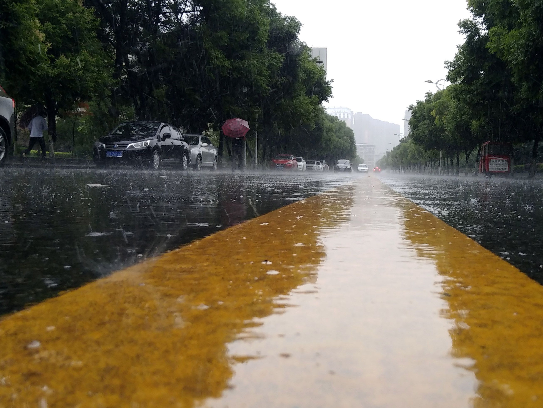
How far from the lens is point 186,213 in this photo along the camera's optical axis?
538 cm

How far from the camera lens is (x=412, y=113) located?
249ft

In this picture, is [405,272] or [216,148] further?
[216,148]

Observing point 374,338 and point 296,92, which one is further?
point 296,92

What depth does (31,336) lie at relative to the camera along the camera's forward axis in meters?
1.54

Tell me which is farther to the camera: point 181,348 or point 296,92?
point 296,92

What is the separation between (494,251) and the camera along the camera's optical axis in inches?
131

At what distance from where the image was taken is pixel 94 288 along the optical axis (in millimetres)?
2135

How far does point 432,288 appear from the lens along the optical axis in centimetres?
216

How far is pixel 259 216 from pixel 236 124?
32214 mm

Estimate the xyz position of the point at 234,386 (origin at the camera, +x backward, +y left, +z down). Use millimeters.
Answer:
(-1187, 73, 363)

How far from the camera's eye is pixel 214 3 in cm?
2941

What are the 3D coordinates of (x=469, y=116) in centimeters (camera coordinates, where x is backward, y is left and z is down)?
(-3712, -1262, -557)

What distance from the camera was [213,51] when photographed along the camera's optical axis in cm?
3016

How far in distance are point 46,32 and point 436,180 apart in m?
17.3

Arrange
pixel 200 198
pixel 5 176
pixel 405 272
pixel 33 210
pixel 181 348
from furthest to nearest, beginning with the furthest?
pixel 5 176
pixel 200 198
pixel 33 210
pixel 405 272
pixel 181 348

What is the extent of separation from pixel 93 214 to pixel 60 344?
141 inches

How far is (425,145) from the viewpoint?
7205 centimetres

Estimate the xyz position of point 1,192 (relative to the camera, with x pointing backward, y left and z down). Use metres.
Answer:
(-6.84, 3.02, -0.13)

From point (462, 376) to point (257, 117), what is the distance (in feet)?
126

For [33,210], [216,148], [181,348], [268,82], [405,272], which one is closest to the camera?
[181,348]

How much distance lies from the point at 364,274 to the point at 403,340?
922mm

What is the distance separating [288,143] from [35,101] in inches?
1732
